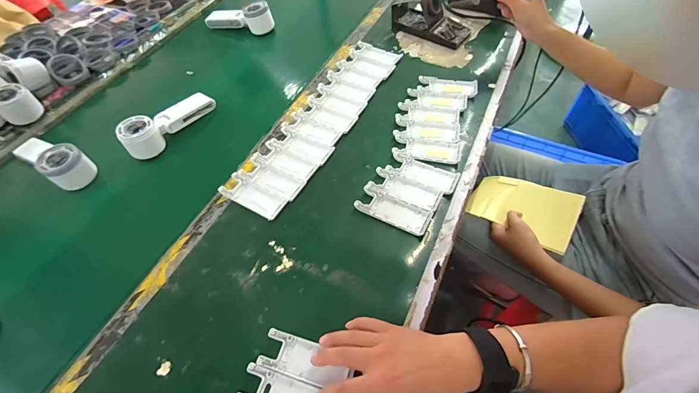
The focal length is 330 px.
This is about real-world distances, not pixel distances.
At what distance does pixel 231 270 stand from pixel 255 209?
0.093m

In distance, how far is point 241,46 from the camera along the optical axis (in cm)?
83.9

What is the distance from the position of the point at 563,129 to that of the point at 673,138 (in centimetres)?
143.4

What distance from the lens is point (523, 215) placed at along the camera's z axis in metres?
0.567

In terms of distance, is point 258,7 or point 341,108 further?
point 258,7

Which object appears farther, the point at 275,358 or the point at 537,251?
the point at 537,251

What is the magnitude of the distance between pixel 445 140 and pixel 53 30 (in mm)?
966

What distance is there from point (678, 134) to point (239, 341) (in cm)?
57.5

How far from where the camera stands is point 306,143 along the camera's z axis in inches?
21.79

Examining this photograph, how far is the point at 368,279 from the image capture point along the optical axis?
0.423 meters

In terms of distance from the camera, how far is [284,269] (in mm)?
439

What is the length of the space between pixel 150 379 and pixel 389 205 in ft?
1.158

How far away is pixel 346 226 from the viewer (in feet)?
1.535

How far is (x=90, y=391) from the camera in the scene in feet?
1.236

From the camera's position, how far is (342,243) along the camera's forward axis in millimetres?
455

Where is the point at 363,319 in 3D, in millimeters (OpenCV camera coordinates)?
(16, 139, 373)

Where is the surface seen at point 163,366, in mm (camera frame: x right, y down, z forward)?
(-211, 193, 385)

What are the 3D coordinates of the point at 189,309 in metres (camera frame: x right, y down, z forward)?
(-0.199, 0.141, 0.419)

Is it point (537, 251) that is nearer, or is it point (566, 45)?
point (537, 251)

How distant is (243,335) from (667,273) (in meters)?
0.573

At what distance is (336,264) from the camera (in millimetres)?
437

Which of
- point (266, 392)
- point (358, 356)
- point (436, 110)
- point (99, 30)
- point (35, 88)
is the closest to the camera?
point (358, 356)

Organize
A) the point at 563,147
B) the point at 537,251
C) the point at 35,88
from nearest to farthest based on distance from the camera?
the point at 537,251 → the point at 35,88 → the point at 563,147
